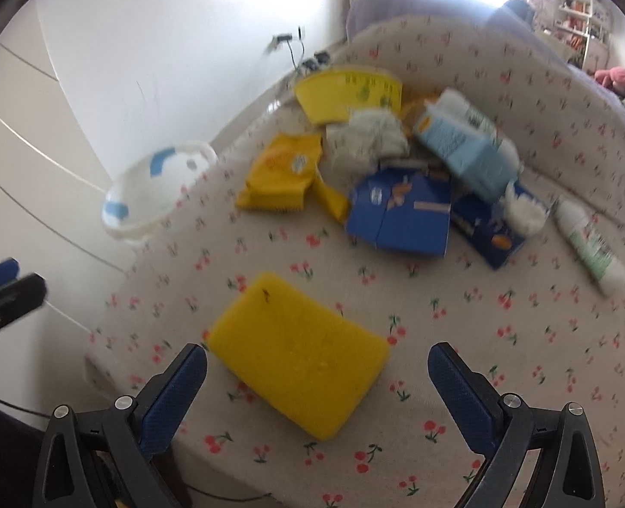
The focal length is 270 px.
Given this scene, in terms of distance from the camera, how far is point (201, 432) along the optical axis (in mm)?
124

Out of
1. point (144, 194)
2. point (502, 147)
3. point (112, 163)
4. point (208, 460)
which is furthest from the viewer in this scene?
point (112, 163)

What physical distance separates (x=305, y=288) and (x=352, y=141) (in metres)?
0.12

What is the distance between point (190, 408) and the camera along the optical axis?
0.13 m

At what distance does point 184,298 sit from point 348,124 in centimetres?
18.4

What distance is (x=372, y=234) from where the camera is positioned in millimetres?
175

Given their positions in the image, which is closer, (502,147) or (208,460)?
(208,460)

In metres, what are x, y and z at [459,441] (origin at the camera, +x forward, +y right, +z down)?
(0.106, 0.084, 0.106)

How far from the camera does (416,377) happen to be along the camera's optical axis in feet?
0.44

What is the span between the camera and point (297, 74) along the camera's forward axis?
1.30 metres

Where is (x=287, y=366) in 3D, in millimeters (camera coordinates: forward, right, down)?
(117, -12, 53)

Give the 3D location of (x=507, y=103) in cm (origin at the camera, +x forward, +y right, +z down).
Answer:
(19.1, 20.4, -16.6)

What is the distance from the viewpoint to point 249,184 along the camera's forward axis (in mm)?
215

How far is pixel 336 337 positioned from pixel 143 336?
0.15m

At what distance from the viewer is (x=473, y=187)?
15.7 cm

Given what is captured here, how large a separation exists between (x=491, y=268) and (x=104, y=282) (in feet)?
1.97

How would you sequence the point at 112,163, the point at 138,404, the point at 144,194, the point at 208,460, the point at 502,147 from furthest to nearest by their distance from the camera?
1. the point at 112,163
2. the point at 144,194
3. the point at 502,147
4. the point at 208,460
5. the point at 138,404

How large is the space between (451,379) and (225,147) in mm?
1007

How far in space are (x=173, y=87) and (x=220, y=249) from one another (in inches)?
27.56

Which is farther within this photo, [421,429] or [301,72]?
[301,72]

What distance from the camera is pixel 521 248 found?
175 mm

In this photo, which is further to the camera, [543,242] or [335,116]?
[335,116]

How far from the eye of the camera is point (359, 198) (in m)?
0.19
